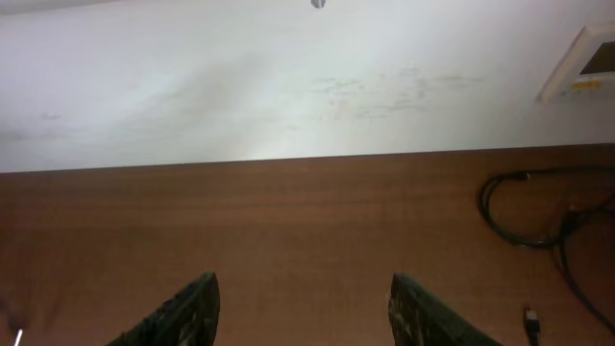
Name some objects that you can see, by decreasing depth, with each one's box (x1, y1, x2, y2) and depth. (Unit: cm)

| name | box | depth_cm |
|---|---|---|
| black cable | [478, 165, 615, 336] | 52.4 |
| black cable | [524, 308, 541, 346] | 44.9 |

